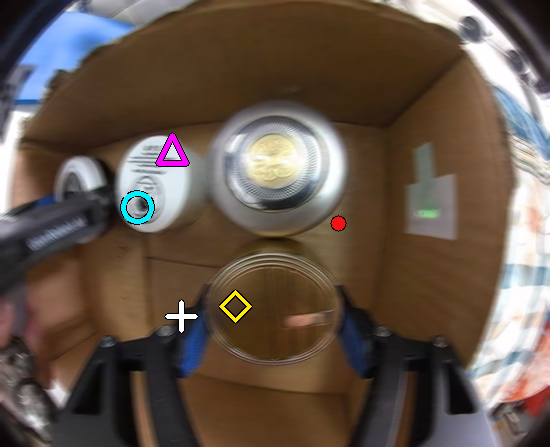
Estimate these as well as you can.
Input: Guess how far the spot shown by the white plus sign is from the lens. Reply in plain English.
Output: The range from the camera to the spot shown by the white plus sign is 86 millimeters.
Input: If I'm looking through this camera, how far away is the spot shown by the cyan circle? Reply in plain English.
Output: The camera's distance to the spot shown by the cyan circle comes out to 116 millimeters.
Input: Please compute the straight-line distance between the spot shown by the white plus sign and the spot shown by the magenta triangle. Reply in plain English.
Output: The spot shown by the white plus sign and the spot shown by the magenta triangle are 92 millimeters apart.
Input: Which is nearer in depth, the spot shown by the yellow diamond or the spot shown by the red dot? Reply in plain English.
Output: Between the spot shown by the red dot and the spot shown by the yellow diamond, the nearer to the camera turns out to be the spot shown by the yellow diamond.
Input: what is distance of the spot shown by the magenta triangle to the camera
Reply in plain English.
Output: Seen from the camera, the spot shown by the magenta triangle lies at a depth of 106 millimeters.
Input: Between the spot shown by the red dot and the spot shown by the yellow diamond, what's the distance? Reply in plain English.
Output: The spot shown by the red dot and the spot shown by the yellow diamond sit about 89 millimeters from each other.
